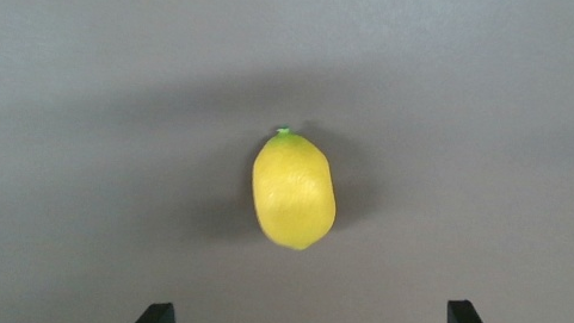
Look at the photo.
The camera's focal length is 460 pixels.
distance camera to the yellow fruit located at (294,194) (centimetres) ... 33.1
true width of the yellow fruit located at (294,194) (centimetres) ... 5.8
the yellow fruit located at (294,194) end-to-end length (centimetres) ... 9.4
